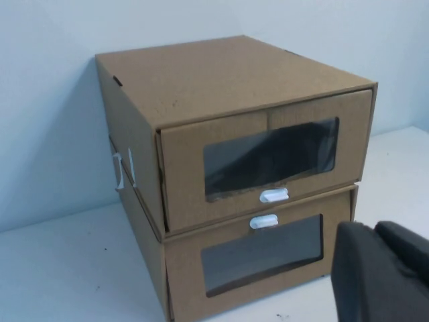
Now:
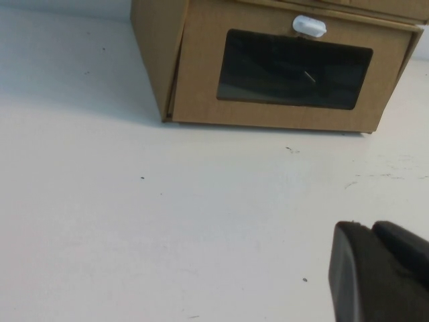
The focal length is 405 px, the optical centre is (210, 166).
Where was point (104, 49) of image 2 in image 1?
[104, 247]
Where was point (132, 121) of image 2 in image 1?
out of view
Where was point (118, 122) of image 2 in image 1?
out of view
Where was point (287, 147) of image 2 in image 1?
[277, 315]
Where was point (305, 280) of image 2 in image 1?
out of view
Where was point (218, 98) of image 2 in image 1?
[208, 296]
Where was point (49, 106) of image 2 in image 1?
out of view
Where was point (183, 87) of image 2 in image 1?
[177, 299]
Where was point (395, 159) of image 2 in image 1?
hidden
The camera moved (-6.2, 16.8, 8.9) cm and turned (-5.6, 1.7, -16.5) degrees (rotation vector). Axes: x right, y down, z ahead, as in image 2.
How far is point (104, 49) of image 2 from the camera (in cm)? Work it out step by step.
Match in image 1: (104, 247)
Lens distortion: small
With the camera's turn undone = (104, 247) rotated by (5.6, -1.7, 16.5) degrees = (79, 173)
Parallax in y = 173 - 49 = 124 px
Pixels from centre = 173 - 166 = 7 px
Depth = (focal length · move down - pixels from centre · move ahead) / parallax = (405 · 16.8 - 7 · 8.9) / 124 = (6804 - 62.3) / 124 = 6741.7 / 124 = 54.4 cm
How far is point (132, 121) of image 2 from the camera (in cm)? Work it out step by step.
Match in image 1: out of view, so can't triangulate
Depth ≈ 41.5 cm
